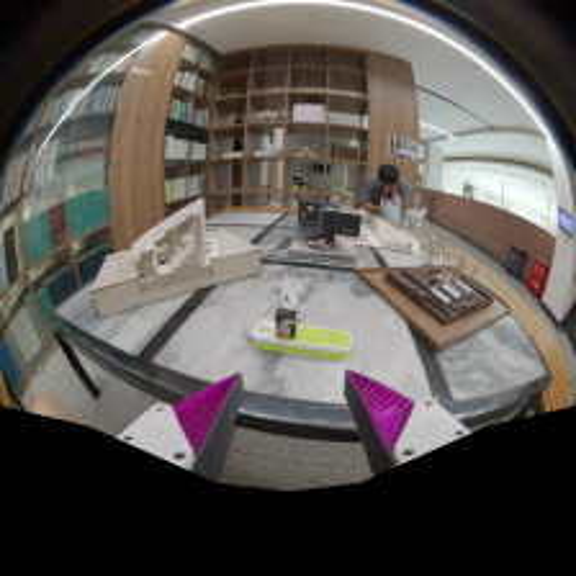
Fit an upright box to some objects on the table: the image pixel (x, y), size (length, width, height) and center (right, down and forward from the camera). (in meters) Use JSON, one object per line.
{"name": "green power strip", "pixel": [309, 340], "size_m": [0.196, 0.051, 0.031], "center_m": [0.027, 0.109, 0.436]}

